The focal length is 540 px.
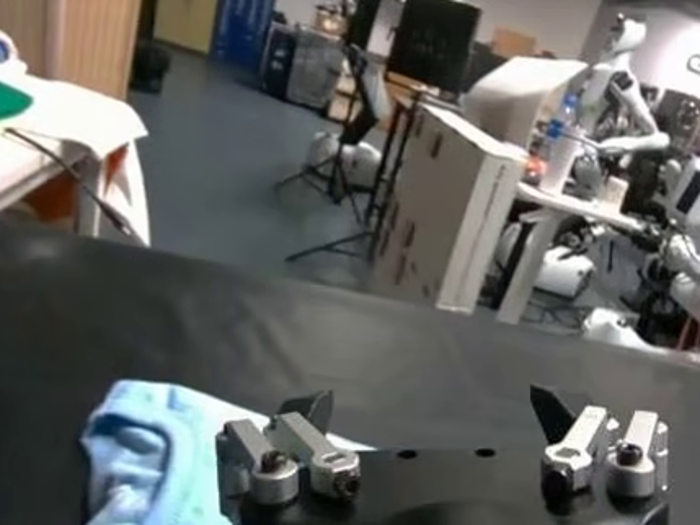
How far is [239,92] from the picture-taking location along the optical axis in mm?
5889

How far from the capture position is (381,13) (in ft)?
9.59

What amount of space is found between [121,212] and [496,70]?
8.088 feet

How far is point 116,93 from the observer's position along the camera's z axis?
2362 mm

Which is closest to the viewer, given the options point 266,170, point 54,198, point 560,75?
point 54,198

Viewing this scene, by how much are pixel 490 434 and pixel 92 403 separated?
29.4 cm

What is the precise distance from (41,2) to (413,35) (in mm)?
1227

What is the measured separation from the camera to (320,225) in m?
3.07

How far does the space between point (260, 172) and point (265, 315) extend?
128.15 inches

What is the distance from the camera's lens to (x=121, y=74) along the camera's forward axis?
2327 mm

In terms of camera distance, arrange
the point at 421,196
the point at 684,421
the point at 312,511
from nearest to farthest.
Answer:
1. the point at 312,511
2. the point at 684,421
3. the point at 421,196

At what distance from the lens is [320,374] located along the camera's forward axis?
0.45m

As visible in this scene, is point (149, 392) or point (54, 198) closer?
point (149, 392)

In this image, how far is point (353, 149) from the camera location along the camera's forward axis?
3.77 meters

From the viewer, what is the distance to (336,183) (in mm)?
3676

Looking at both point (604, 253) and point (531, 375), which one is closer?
point (531, 375)

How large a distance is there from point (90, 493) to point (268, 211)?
9.217 ft

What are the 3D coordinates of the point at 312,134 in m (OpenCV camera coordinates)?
(-0.331, -1.185, 5.075)

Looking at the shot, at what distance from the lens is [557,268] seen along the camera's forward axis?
2.91m

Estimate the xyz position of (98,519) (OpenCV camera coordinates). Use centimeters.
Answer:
(-12.7, 13.1, 28.7)

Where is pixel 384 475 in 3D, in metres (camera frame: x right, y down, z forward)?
(0.011, 0.065, 0.163)

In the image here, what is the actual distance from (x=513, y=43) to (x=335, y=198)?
390.4cm

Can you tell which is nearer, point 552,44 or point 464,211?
point 464,211
